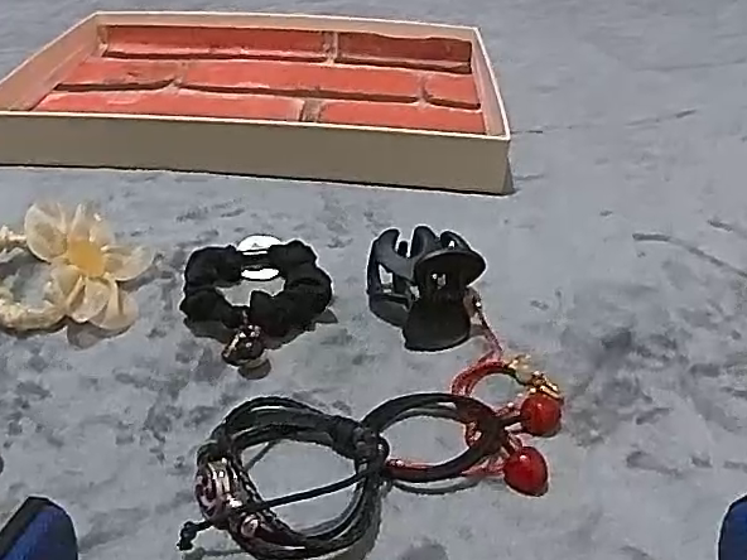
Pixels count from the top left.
1. Give me the width of the black scrunchie near (275, 317), please.
63 mm
2. Kindly provide the distance between the cream flower scrunchie near (92, 271) and the black scrunchie near (275, 317).
85 mm
